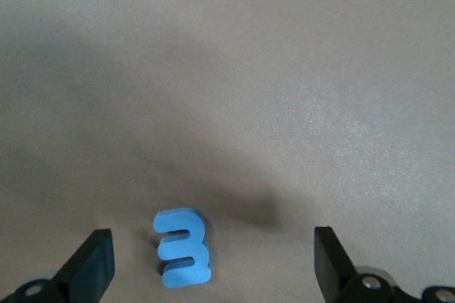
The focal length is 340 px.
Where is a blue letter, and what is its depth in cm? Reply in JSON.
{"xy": [184, 248], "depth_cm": 16.5}
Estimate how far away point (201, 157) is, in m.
0.172
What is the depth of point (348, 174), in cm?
17.6
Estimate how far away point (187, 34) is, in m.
0.169
